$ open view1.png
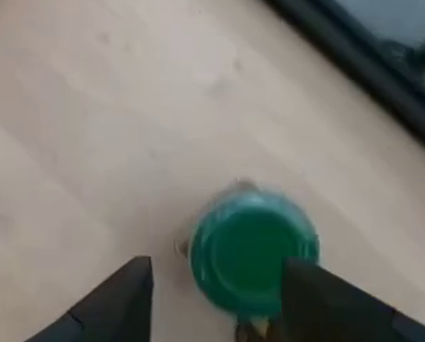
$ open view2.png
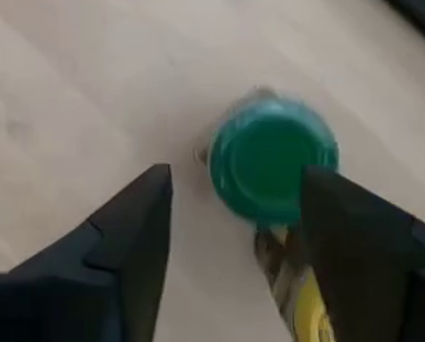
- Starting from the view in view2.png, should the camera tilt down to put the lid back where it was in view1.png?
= no
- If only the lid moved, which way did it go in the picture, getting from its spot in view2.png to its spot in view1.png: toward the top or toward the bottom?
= toward the bottom
